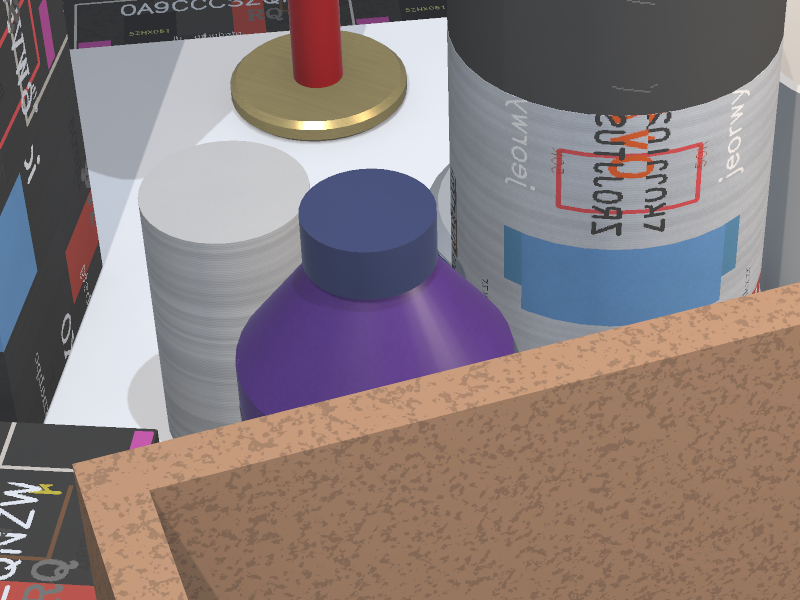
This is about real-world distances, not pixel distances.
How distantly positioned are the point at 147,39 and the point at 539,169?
6.420ft

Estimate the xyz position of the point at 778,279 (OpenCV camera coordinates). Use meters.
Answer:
(0.107, -0.006, 0.604)

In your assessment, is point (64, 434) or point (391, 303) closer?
point (391, 303)

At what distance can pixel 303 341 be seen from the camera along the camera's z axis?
470 millimetres

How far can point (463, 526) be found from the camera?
45.4 centimetres

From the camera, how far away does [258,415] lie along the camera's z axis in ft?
1.567

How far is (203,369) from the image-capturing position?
22.51 inches

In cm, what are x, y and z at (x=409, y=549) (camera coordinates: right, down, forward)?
(0.2, 5.3, 45.2)

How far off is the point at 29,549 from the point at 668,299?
0.166 meters

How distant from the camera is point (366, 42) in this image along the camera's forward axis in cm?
74.4

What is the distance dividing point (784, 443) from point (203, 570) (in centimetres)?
13.1

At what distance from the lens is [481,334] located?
18.85 inches

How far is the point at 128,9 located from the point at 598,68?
2.036 metres

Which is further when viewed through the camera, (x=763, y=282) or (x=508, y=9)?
(x=763, y=282)

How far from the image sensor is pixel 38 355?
60.1 cm

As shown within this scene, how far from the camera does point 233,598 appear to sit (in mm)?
444

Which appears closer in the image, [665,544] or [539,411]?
[539,411]

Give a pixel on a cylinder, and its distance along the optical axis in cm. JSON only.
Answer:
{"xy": [215, 265], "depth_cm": 54.7}
